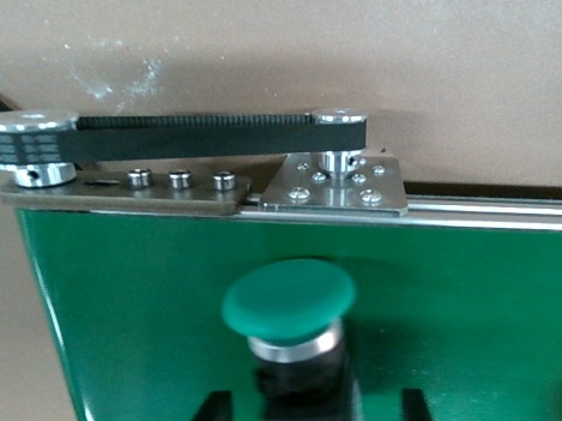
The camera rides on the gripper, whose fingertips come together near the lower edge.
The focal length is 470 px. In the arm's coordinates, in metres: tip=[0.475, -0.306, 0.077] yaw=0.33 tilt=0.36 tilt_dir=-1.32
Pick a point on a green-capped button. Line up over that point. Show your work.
Green-capped button: at (283, 304)
Spot straight below the gripper: (317, 412)
Offset right in the picture ≈ -0.009 m
Offset up in the picture ≈ 0.045 m
Picture right, in the arm's axes = (cos(yaw), sin(yaw)) = (cos(0.33), sin(0.33)) = (0.946, 0.324)
Picture up, in the arm's axes = (-sin(yaw), cos(yaw)) = (-0.324, 0.946)
Move = offset right · picture right + offset up · picture up = -0.009 · (0.946, 0.324) + 0.045 · (-0.324, 0.946) = (-0.023, 0.040) m
Target = tip + move = (0.475, -0.306) + (-0.023, 0.040) = (0.452, -0.266) m
Distance to move = √((-0.023)² + 0.040²) = 0.046 m
Already lined up (within 0.02 m)? 0.046 ≥ 0.02, so no
